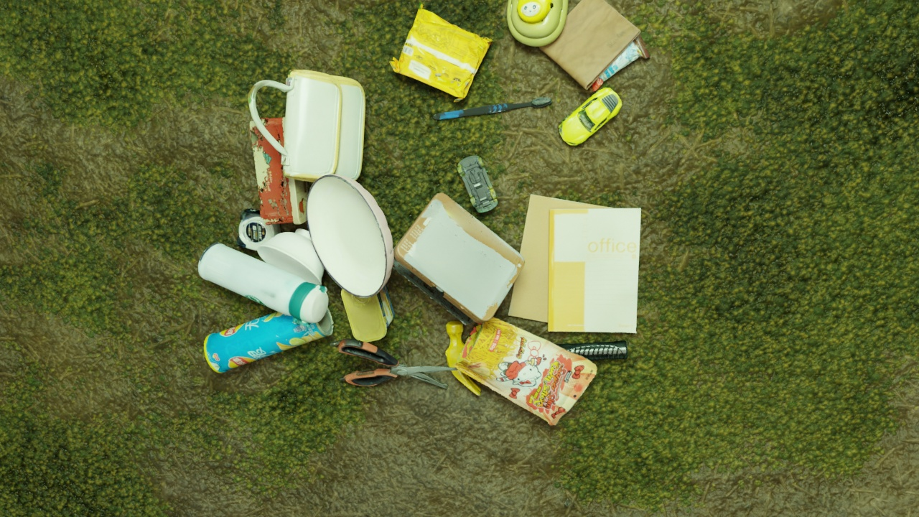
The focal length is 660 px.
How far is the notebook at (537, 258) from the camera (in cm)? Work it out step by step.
Edges: (567, 200), (545, 322)
Actual span ~ 20.3 cm
Span in pixels = sqrt((567 - 545)**2 + (322 - 200)**2) = 124 px
Depth = focal length * actual span / span in pixels = 660 * 20.3 / 124 = 108.0 cm
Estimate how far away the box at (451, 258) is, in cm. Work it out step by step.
Edges: (413, 223), (507, 295)
Actual span ~ 18.2 cm
Span in pixels = sqrt((507 - 413)**2 + (295 - 223)**2) = 118 px
Depth = focal length * actual span / span in pixels = 660 * 18.2 / 118 = 101.8 cm
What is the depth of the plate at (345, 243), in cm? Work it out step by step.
Edges: (322, 176), (379, 291)
Actual span ~ 19.2 cm
Span in pixels = sqrt((379 - 322)**2 + (291 - 176)**2) = 128 px
Depth = focal length * actual span / span in pixels = 660 * 19.2 / 128 = 99.0 cm
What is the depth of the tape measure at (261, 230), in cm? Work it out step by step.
Edges: (238, 231), (281, 231)
Actual span ~ 7.2 cm
Span in pixels = 281 - 238 = 43 px
Depth = focal length * actual span / span in pixels = 660 * 7.2 / 43 = 110.5 cm
